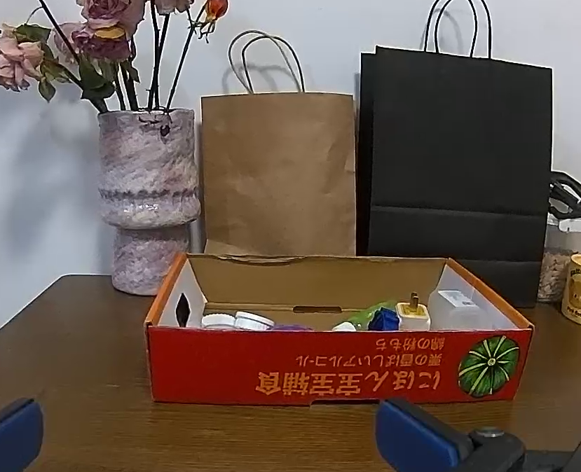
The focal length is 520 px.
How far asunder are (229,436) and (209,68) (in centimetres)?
51.7

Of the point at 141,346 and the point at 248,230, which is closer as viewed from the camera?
the point at 141,346

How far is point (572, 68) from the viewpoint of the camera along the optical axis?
2.361 feet

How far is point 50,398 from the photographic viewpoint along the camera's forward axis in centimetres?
39.4

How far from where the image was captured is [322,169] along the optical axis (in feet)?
2.22

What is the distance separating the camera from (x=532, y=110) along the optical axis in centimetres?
62.2

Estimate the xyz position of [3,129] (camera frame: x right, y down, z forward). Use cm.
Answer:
(-43.7, -17.4, 70.9)

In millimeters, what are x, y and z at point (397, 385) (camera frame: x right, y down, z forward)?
(91, 121, 415)

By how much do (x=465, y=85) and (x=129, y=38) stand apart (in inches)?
16.07

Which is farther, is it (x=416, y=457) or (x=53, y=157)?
(x=53, y=157)

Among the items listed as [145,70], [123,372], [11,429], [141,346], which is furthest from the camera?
[145,70]

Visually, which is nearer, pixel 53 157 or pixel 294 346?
pixel 294 346

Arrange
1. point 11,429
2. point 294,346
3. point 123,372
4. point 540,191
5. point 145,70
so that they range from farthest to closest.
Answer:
point 145,70 > point 540,191 > point 123,372 > point 294,346 > point 11,429

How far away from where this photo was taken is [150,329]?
38.7 cm

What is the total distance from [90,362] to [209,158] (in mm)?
332

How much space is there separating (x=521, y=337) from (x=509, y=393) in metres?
0.06

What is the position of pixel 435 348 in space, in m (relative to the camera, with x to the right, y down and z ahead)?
(0.120, 0.089, 0.408)

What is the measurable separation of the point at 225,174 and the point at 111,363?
0.31 m

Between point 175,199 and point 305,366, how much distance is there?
12.42 inches

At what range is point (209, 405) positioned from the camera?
1.341ft

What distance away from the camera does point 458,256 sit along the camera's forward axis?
0.66m

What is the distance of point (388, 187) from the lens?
0.64m

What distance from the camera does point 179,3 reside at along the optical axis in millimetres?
521
